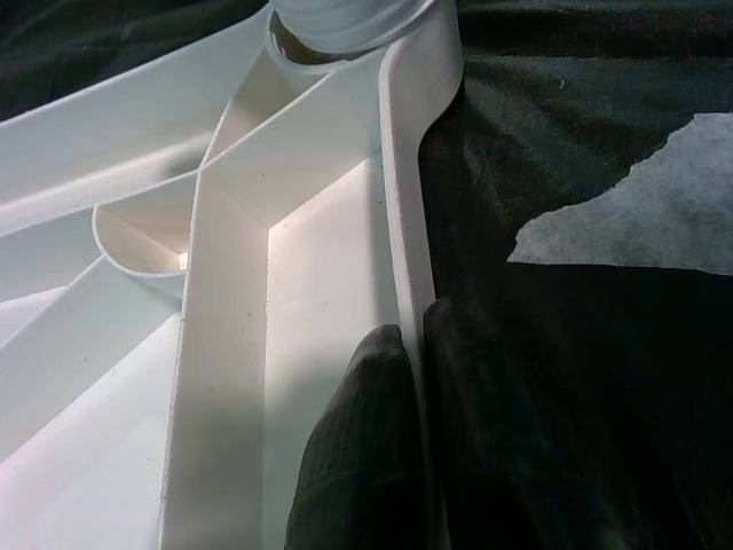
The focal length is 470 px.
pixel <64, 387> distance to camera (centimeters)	16.5
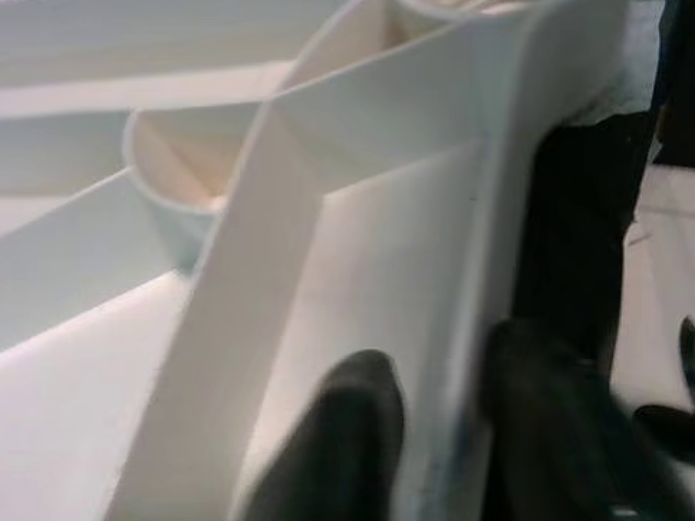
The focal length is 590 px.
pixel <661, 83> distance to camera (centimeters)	14.3
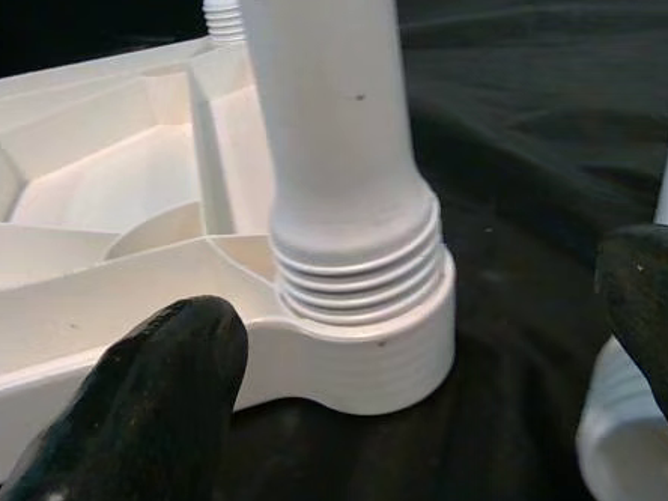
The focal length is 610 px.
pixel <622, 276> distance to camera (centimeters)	9.1
